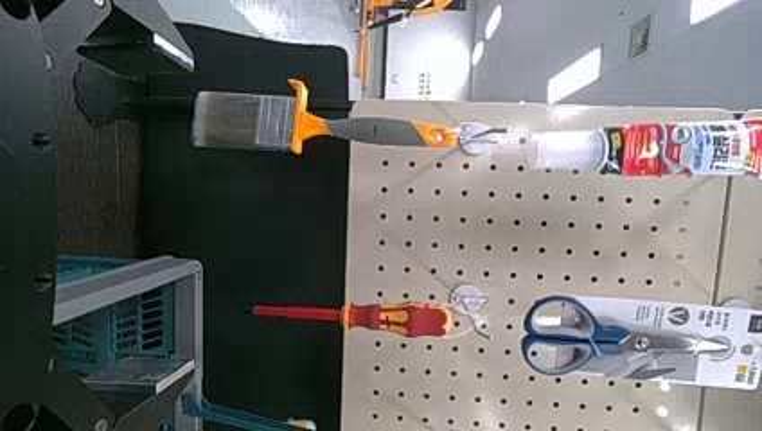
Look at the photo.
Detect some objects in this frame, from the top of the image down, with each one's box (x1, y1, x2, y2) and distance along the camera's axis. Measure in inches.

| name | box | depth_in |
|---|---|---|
| white pegboard | [341, 102, 731, 431] | 16.9 |
| red white glue tube | [528, 119, 762, 178] | 12.1 |
| teal plastic crate | [52, 257, 174, 375] | 13.4 |
| blue scissors | [521, 296, 728, 375] | 13.2 |
| red yellow screwdriver | [246, 302, 453, 338] | 13.8 |

